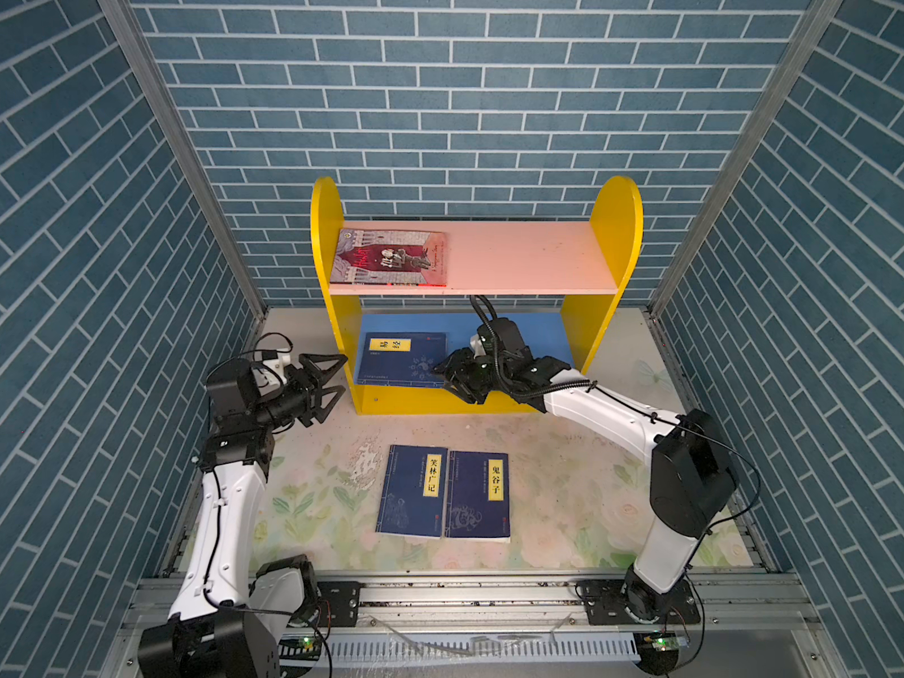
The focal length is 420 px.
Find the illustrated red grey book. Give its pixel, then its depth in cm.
(392, 258), 74.1 cm
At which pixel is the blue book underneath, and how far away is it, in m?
(478, 508), 0.856 m
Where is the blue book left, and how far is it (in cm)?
(413, 490), 87.2 cm
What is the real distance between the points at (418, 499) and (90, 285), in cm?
69.1
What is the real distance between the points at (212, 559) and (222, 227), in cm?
86.4
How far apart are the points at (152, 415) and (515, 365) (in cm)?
71.0
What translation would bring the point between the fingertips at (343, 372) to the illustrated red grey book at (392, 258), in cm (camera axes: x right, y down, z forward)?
9.3, -20.4, -1.8
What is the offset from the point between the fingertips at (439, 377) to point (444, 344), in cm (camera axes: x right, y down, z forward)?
1.2, -6.7, 8.1
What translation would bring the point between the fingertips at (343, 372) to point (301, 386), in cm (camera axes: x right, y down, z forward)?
-4.0, 1.5, -10.4
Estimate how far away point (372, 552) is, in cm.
81.6
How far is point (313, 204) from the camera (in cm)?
64.1
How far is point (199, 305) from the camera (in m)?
0.978
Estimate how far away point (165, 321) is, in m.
0.862
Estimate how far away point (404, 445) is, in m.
0.967
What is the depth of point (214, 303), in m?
1.055
